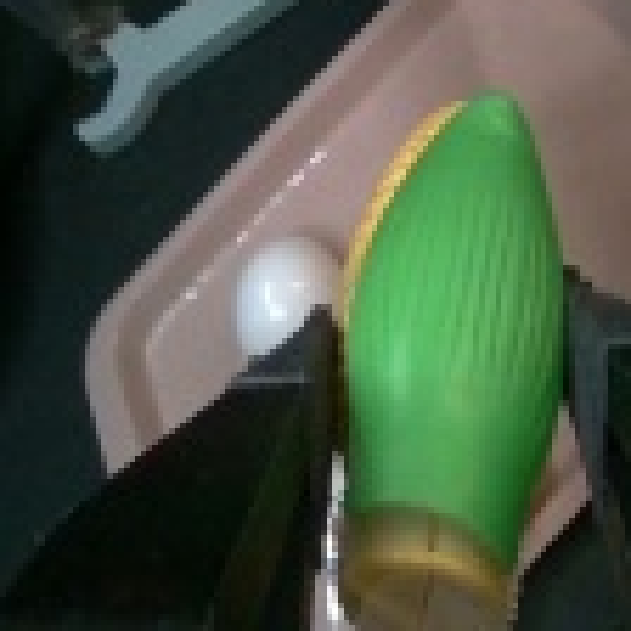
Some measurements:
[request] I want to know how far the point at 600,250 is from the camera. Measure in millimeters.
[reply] 255 millimetres
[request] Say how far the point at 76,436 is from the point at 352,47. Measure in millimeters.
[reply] 138 millimetres
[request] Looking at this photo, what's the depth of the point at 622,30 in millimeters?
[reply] 269 millimetres
